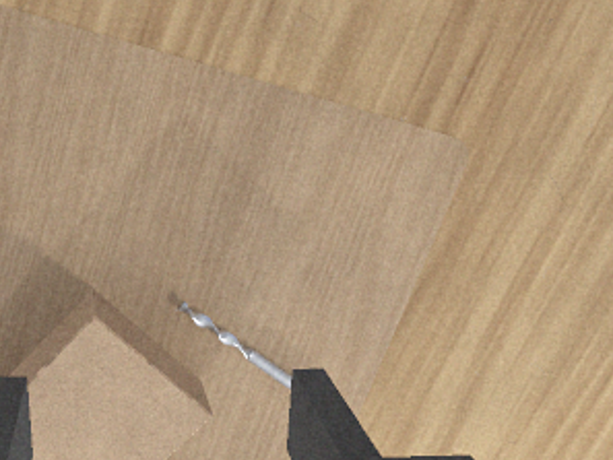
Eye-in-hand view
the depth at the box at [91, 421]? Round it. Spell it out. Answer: Twenty-five centimetres.
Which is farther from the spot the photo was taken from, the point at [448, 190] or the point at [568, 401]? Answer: The point at [568, 401].
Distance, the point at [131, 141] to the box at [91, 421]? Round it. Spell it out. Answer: Eleven centimetres.
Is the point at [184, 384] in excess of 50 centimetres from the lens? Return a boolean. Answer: False
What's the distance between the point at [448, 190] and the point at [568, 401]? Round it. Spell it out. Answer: Twelve centimetres.
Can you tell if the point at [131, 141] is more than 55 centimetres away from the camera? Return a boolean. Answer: False
